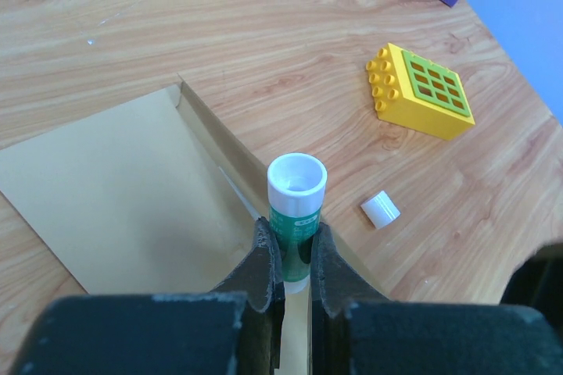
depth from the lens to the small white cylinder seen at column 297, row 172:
11.4 centimeters
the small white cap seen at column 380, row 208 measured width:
1.9 centimeters
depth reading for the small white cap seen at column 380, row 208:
23.3 centimeters
